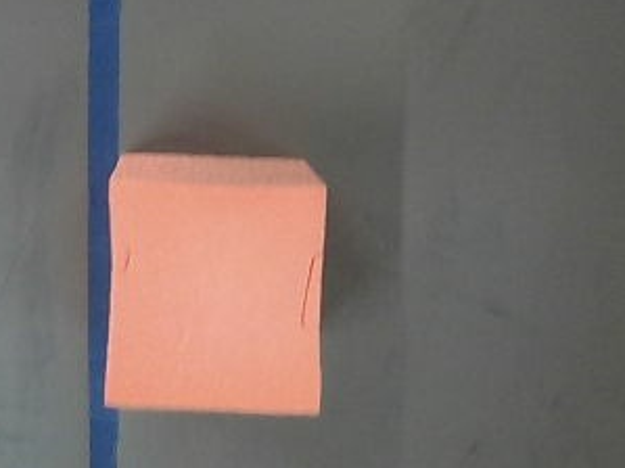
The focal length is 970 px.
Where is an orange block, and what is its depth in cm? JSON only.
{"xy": [214, 235], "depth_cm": 25.6}
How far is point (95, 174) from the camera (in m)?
0.313
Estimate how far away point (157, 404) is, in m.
0.264
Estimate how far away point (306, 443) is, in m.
0.326
